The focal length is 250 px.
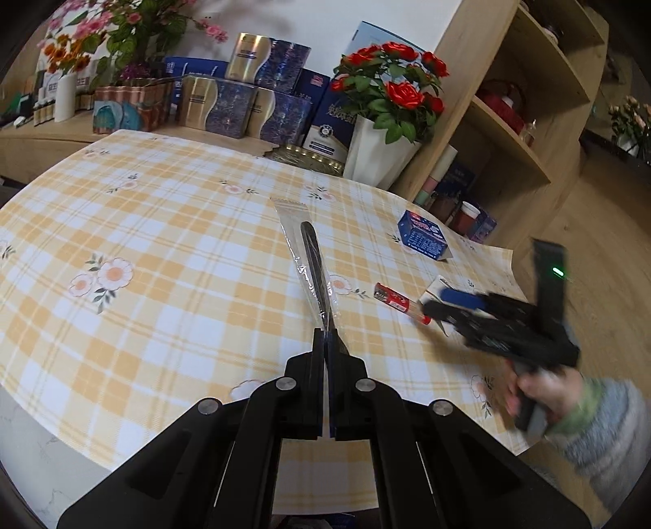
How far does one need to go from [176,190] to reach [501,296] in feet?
1.487

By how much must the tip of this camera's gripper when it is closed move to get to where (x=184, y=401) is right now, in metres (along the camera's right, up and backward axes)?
(-0.095, -0.054, -0.004)

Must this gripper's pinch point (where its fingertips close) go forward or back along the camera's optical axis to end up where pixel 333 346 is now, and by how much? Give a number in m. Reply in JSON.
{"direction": "back", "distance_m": 0.023}

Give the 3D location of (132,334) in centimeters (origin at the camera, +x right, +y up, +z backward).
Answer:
(-14.8, -4.9, -14.7)

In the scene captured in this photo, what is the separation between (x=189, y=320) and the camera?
18.1 centimetres

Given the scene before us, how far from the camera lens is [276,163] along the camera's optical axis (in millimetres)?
487

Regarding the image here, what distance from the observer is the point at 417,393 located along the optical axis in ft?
0.702

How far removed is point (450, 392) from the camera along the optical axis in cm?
22.8

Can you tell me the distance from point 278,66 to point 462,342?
76.9 centimetres

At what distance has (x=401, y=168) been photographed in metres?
0.578

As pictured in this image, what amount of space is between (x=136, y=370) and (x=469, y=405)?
0.326 m

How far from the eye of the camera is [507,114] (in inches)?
21.38

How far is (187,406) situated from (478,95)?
102.5 centimetres

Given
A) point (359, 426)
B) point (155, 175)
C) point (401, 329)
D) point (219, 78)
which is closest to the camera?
point (359, 426)

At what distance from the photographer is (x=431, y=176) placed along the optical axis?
0.584 meters

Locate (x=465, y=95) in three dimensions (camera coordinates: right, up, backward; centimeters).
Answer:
(32.4, 39.9, -39.8)

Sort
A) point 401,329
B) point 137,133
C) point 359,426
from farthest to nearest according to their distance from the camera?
point 137,133
point 401,329
point 359,426

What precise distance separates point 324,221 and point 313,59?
2.210 feet

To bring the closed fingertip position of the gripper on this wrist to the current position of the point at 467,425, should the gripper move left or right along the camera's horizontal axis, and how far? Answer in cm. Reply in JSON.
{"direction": "right", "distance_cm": 4.3}

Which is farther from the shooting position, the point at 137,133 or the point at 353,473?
the point at 137,133

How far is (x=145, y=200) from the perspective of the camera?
0.837ft

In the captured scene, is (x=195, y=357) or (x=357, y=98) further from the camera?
(x=357, y=98)

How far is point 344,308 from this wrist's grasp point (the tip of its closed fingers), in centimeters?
13.4

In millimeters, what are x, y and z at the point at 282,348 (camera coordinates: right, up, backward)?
(-34, -65, -200)

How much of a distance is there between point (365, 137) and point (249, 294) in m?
0.478

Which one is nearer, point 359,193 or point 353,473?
point 353,473

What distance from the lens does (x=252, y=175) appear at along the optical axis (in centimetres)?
40.8
